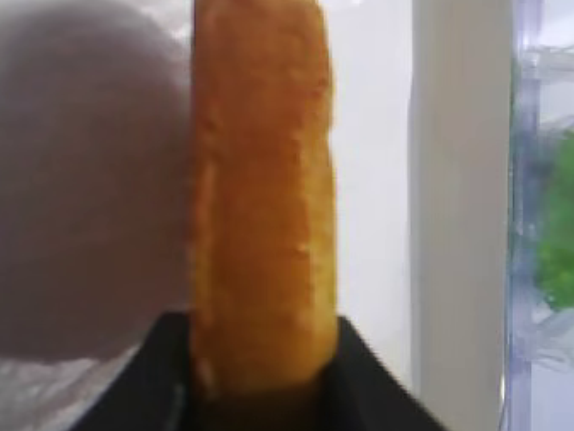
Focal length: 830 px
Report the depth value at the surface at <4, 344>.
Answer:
Roughly 16.0 cm
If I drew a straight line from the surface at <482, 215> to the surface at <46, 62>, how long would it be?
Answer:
Roughly 13.5 cm
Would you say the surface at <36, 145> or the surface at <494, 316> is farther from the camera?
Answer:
The surface at <494, 316>
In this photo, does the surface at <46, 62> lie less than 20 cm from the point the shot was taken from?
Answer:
Yes
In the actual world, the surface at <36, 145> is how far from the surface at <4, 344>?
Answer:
Roughly 3.9 cm
